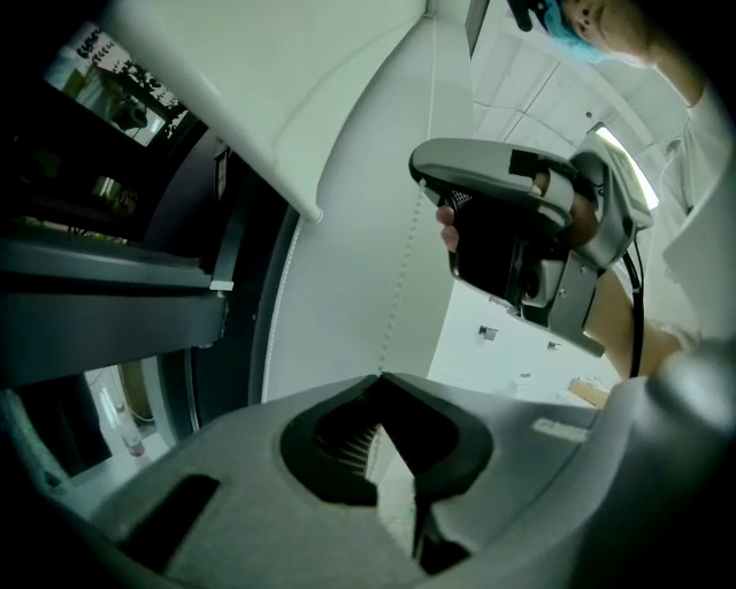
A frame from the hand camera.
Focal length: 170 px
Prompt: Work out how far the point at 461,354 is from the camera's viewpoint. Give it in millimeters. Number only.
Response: 1622

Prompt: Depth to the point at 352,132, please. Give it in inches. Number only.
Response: 8.8

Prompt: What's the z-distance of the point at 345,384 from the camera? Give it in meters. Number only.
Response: 0.093

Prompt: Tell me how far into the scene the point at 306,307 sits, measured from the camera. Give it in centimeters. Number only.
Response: 22.2

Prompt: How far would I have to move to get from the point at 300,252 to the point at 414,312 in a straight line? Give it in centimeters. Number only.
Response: 17.2

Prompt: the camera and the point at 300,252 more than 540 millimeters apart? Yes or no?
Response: no

